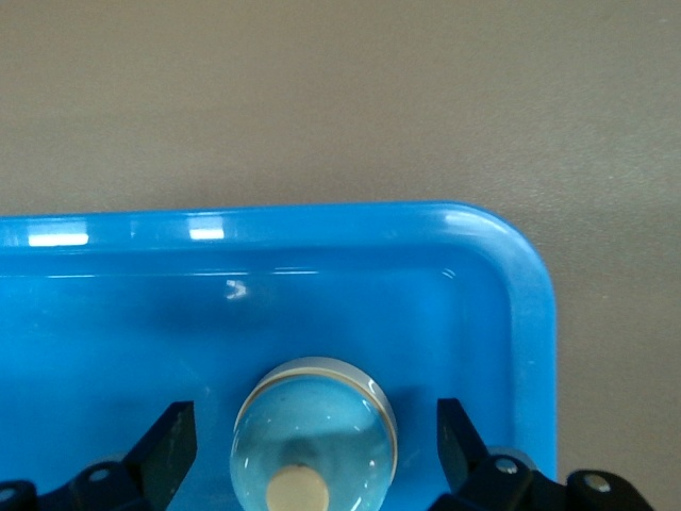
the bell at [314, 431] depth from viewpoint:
135 millimeters
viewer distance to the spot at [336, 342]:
167 millimeters
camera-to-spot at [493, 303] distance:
141 millimeters
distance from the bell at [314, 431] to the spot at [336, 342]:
40 millimeters
